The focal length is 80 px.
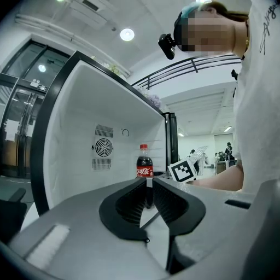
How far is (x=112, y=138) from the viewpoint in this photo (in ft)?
1.319

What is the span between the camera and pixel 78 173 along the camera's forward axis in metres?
0.274

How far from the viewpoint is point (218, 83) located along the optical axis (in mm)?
1118

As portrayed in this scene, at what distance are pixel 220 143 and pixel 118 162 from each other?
599.0 centimetres

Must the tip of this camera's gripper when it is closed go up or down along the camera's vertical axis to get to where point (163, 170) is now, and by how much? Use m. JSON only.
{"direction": "down", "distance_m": 0.089}

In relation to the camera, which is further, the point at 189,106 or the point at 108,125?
the point at 189,106

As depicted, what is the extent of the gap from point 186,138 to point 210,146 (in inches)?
64.23

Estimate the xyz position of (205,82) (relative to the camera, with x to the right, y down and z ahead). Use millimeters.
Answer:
(1506, -1391, 1341)

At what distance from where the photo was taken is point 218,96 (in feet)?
5.330

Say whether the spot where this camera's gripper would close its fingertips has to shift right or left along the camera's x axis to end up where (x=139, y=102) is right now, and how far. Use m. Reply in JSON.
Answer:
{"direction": "left", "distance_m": 0.027}

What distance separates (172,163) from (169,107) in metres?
2.765

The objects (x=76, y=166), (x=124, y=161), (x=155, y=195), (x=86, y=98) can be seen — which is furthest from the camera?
(x=124, y=161)

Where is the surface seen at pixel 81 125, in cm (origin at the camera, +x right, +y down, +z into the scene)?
(-23.7, -5.6, 29.9)

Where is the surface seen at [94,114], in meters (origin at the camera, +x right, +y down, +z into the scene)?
(-0.205, -0.109, 0.343)

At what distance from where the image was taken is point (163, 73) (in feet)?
6.861

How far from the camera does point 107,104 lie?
0.279 m

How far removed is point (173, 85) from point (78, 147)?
253.2 cm

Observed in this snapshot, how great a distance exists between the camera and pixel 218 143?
374.4 cm

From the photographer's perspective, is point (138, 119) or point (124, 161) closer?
point (138, 119)

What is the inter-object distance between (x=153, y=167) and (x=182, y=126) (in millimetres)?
4510

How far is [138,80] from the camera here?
2.658 metres

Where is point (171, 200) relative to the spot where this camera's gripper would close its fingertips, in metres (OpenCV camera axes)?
(0.007, 0.009, -0.041)

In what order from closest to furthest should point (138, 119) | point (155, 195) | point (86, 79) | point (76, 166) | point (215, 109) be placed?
point (155, 195) → point (86, 79) → point (76, 166) → point (138, 119) → point (215, 109)

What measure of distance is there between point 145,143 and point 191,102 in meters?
2.699

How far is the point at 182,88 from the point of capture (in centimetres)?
175.3

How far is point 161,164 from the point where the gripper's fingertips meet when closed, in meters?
0.267

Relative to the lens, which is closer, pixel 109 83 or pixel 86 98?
pixel 109 83
